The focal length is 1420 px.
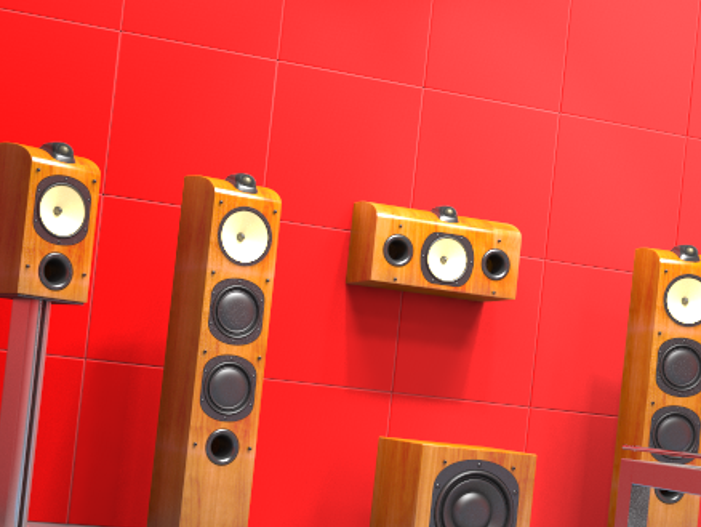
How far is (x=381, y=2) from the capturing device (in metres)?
4.65

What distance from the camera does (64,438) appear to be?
13.9ft

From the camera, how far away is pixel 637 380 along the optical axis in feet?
14.5

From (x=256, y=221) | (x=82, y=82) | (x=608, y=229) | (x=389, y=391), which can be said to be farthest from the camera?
(x=608, y=229)

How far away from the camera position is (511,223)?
4.77 meters

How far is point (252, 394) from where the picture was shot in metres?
3.88

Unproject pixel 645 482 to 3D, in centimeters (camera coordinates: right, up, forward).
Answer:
(30, -23, 145)

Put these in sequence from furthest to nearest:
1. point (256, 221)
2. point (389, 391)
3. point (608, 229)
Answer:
point (608, 229)
point (389, 391)
point (256, 221)

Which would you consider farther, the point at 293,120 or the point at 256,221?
the point at 293,120

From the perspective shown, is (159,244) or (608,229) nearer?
(159,244)

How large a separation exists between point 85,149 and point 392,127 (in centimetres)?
100

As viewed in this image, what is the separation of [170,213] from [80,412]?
67cm

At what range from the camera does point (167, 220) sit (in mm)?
4372

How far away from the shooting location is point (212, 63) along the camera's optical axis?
14.6 ft

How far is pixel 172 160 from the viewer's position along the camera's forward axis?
4.39 meters

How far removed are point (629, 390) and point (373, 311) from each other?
2.79 feet

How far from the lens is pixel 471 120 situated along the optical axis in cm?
474

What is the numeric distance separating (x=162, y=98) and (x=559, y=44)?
139 cm

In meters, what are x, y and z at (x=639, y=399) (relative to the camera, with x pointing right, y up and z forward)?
(0.90, -0.42, 4.39)

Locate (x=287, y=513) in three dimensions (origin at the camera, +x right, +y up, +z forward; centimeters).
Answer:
(-20, -79, 445)

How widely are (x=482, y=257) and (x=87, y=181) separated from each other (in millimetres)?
1496

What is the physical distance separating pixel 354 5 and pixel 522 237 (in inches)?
37.1

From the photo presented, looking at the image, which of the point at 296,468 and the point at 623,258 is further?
the point at 623,258
